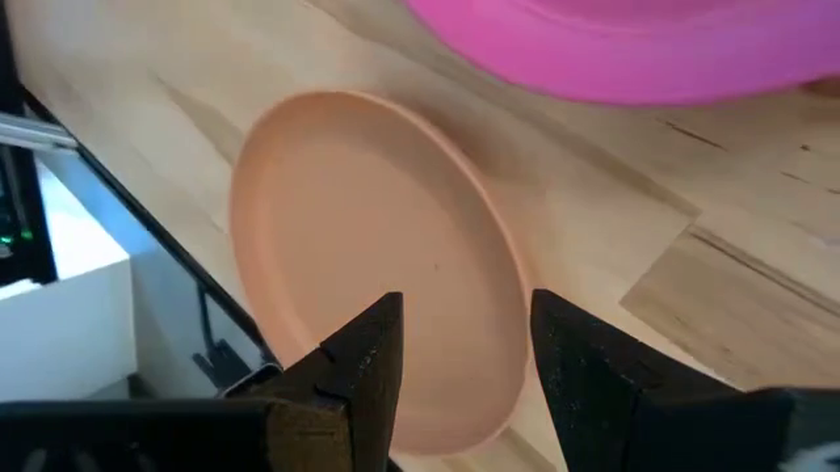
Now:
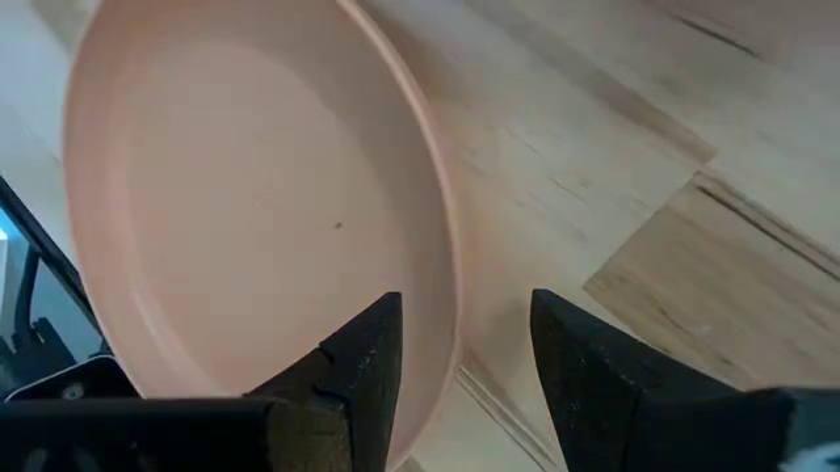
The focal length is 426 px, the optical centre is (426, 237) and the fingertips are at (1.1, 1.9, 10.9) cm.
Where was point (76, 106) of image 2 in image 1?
[240, 189]
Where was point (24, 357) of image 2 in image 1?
[218, 368]
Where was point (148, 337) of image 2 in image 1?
[300, 349]
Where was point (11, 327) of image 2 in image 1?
[203, 346]
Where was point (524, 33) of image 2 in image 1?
[556, 133]
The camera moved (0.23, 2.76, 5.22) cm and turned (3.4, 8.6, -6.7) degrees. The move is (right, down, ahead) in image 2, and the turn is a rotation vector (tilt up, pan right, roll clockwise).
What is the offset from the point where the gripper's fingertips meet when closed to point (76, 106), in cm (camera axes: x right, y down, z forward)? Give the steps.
In image 1: (240, 189)
Lens distortion: small
Without the rotation = (240, 189) rotated by (-3.4, -8.6, 6.7) degrees = (166, 185)
Shift in x = 166 - 76 = 90 px
Pixels from centre = 166 - 426 = -260 px
Depth = (focal length × move right - pixels from centre × move ahead) / shift = (426 × 0.23 - (-260) × 5.22) / 90 = (97.98 - (-1357.2)) / 90 = 1455.18 / 90 = 16.2 cm
Right of the camera ≈ -13.5 cm
Down from the camera ≈ -5.0 cm
Offset = (right, down, depth) - fingertips = (-13.5, -5.0, 16.2) - (1.1, 1.9, 10.9) = (-14.6, -6.9, 5.3) cm
Between the fingers? no
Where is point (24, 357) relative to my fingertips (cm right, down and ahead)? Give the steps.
In image 1: (218, 368)
Lens distortion: small
Without the rotation = (218, 368) rotated by (-3.4, -8.6, 6.7) degrees = (109, 378)
Shift in x = 109 - 24 = 85 px
Pixels from centre = 109 - 426 = -317 px
Depth = (focal length × move right - pixels from centre × move ahead) / shift = (426 × 0.23 - (-317) × 5.22) / 85 = (97.98 - (-1654.74)) / 85 = 1752.72 / 85 = 20.6 cm
Right of the camera ≈ -19.8 cm
Down from the camera ≈ 5.9 cm
Offset = (right, down, depth) - fingertips = (-19.8, 5.9, 20.6) - (1.1, 1.9, 10.9) = (-20.9, 4.0, 9.7) cm
Between the fingers? no
